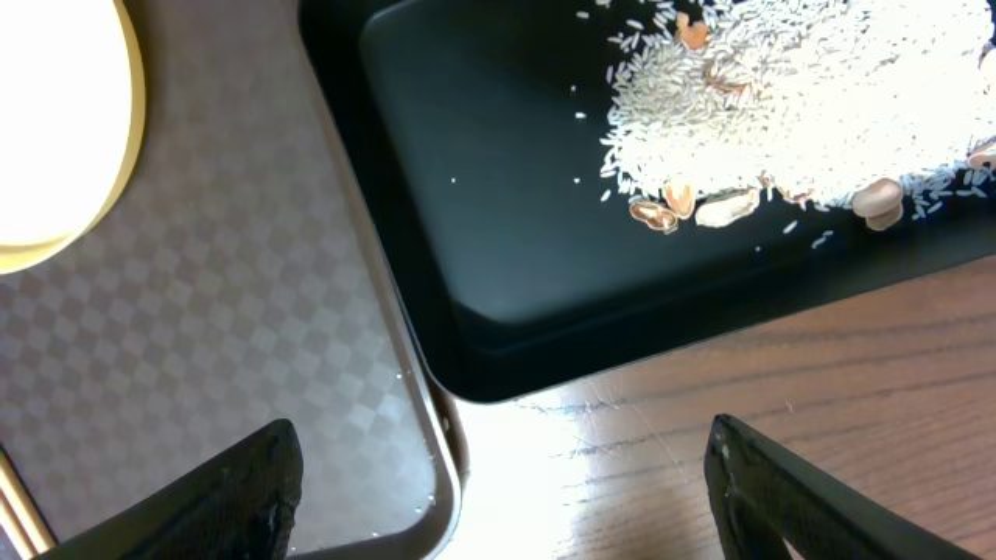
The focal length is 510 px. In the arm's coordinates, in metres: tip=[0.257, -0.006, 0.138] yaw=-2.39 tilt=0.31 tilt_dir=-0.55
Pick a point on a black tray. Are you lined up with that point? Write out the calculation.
Black tray: pixel (551, 293)
Where the gripper would land: (521, 311)
Offset right in the picture ≈ 0.014 m
Offset up in the picture ≈ 0.009 m
Picture right, in the arm's axes = (cos(yaw), sin(yaw)) = (cos(-2.39), sin(-2.39)) = (-0.731, -0.683)
Picture up, in the arm's axes = (-sin(yaw), cos(yaw)) = (0.683, -0.731)
Move = offset right · picture right + offset up · picture up = 0.014 · (-0.731, -0.683) + 0.009 · (0.683, -0.731) = (-0.004, -0.016) m
Target = tip + move = (0.257, -0.006) + (-0.004, -0.016) = (0.253, -0.022) m
Length of the move = √((-0.004)² + (-0.016)²) = 0.016 m
Lined up (within 0.02 m)? 0.016 < 0.02, so yes
